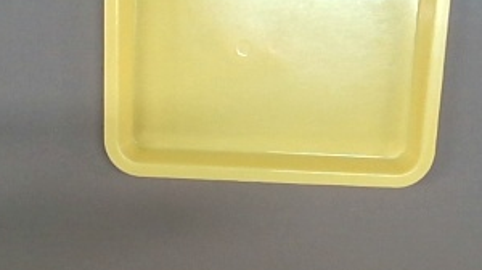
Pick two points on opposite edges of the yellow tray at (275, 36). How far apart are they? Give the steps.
Real span: about 33.4 cm
Opposite edges: (106, 39), (444, 52)
Span in pixels = sqrt((444 - 106)^2 + (52 - 39)^2) = 338 px
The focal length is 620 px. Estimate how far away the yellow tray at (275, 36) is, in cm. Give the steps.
Distance from the camera = focal length * real span / span in pixels = 620 * 33.4 / 338 = 61.3 cm
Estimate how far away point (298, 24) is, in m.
0.630
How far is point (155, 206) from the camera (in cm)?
66.7
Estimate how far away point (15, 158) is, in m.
0.663
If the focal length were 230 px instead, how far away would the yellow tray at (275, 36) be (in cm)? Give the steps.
Distance from the camera = focal length * real span / span in pixels = 230 * 33.4 / 338 = 22.7 cm
